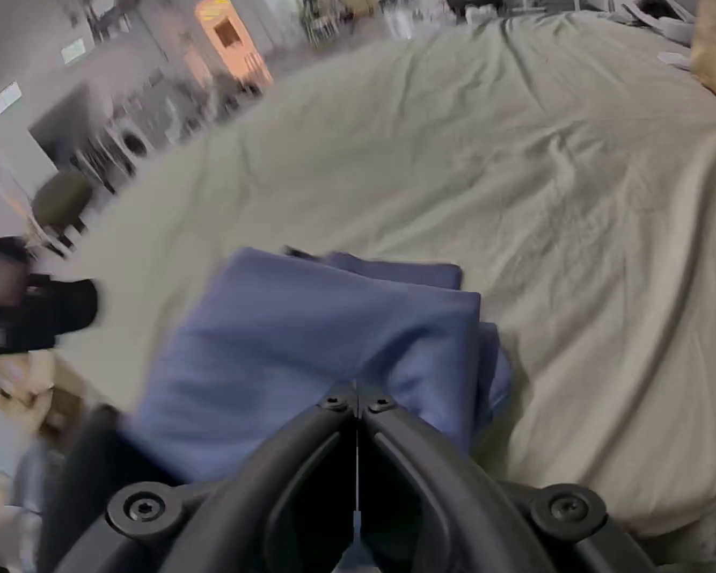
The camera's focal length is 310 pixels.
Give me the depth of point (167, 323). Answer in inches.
12.5 in.

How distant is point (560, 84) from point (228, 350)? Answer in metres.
0.537 m.

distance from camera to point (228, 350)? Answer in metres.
0.158 m.

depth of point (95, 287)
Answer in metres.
0.500 m.

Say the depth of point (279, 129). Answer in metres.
0.578 m.

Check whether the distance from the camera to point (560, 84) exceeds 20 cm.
Yes.

